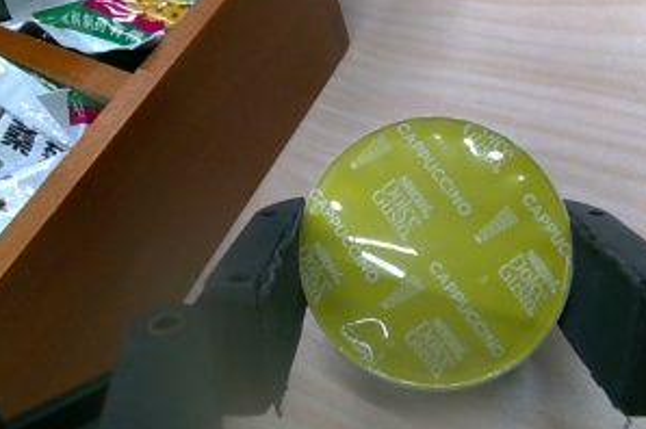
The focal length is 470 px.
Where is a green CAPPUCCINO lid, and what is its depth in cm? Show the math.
Location: (434, 232)
Edges: (300, 253), (571, 253)
Apparent span = 571 - 300 = 271 px
Physical span ≈ 4.8 cm
Depth = focal length · physical span / apparent span = 470 · 4.8 / 271 = 8.3 cm
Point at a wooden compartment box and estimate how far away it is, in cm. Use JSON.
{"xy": [100, 254], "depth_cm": 10.2}
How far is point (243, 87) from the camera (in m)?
0.12
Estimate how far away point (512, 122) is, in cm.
14.3
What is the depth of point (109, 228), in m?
0.10
